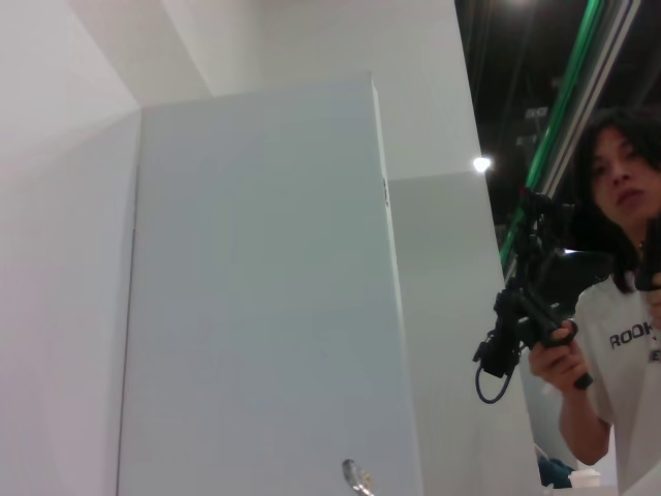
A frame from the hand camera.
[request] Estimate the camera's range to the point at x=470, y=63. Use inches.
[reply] 178.2 in
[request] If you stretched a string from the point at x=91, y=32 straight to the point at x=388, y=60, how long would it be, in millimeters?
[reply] 1524 mm
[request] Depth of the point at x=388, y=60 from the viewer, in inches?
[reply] 90.2 in
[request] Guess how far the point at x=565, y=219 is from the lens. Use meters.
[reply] 1.378 m
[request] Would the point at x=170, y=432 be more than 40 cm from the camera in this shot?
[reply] yes
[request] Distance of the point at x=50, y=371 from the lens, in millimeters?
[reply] 710 mm
